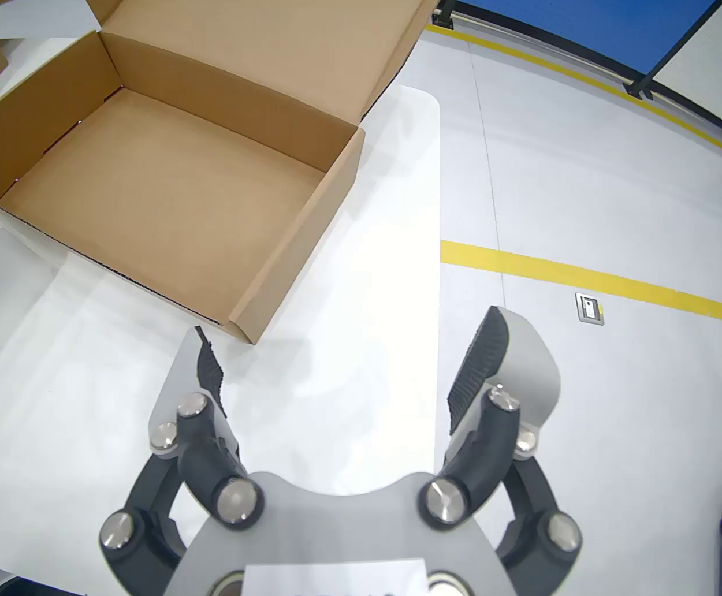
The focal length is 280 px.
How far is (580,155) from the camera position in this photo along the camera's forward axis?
1163mm

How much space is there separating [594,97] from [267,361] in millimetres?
2073

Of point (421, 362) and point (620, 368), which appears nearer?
point (421, 362)

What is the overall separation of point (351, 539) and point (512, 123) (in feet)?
5.045

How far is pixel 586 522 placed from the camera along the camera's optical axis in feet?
2.328

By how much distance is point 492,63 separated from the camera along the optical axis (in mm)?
1312

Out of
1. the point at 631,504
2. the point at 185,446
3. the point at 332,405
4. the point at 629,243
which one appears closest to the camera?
the point at 185,446

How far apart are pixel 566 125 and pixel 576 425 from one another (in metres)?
1.319

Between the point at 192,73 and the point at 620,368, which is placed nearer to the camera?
the point at 192,73

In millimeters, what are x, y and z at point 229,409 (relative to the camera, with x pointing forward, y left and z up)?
(208, 101, -86)

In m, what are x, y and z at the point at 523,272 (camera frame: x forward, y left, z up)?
(0.927, -0.552, 0.081)

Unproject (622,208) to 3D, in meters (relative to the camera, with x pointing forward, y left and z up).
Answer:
(1.093, -1.106, 0.377)

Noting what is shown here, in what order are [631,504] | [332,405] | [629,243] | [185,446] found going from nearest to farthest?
1. [185,446]
2. [332,405]
3. [631,504]
4. [629,243]

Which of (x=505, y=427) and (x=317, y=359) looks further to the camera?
(x=317, y=359)

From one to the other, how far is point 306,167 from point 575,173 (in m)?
1.335

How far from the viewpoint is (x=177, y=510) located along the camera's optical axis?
183 millimetres

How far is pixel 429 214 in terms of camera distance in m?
0.288

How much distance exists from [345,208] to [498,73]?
5.277 feet

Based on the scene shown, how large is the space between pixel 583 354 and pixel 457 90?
3.966 feet

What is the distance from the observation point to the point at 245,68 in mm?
244

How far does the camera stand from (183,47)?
0.245m

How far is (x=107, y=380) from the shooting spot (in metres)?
0.204

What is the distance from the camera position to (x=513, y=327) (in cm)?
9.0
